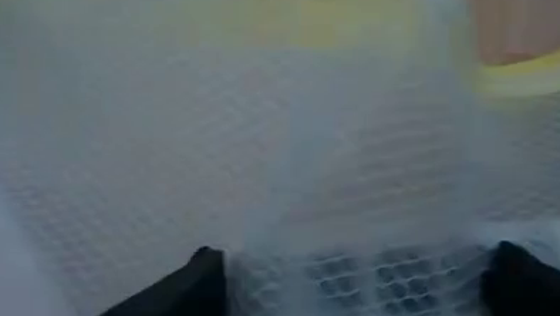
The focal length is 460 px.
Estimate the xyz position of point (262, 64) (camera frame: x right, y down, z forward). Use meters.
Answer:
(-0.005, -0.028, 0.141)

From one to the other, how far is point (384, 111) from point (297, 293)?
0.054 metres

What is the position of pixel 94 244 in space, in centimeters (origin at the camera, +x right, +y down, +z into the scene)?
(-5.1, 2.4, 12.9)

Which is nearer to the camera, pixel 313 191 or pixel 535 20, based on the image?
pixel 313 191

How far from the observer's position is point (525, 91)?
12.6 cm

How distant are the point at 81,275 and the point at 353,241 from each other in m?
0.074

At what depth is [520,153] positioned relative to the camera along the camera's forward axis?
0.116m

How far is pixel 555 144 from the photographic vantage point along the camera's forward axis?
4.55 inches

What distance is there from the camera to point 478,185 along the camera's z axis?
11.2 centimetres

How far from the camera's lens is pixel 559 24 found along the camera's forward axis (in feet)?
0.530

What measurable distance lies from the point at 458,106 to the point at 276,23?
0.199 feet

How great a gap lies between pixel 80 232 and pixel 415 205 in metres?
0.091

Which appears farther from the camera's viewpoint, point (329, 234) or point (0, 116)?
point (0, 116)

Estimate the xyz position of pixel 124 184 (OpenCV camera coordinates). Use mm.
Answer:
(-44, 8, 136)

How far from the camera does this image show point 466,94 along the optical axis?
0.125 meters

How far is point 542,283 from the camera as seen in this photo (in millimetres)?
81

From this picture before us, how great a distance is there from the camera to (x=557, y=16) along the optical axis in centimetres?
16.3

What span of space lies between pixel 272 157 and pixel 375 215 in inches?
1.34

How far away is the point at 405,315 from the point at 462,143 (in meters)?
0.047

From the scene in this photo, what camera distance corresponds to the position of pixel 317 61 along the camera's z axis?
0.136 m
